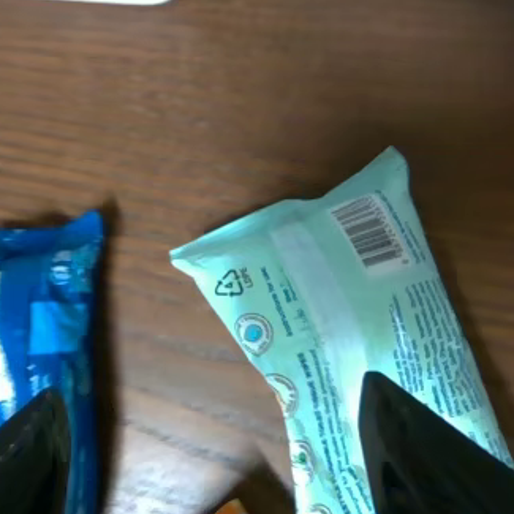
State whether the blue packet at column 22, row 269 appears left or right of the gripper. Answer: Left
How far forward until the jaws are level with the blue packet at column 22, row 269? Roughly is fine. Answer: Approximately 0.09 meters
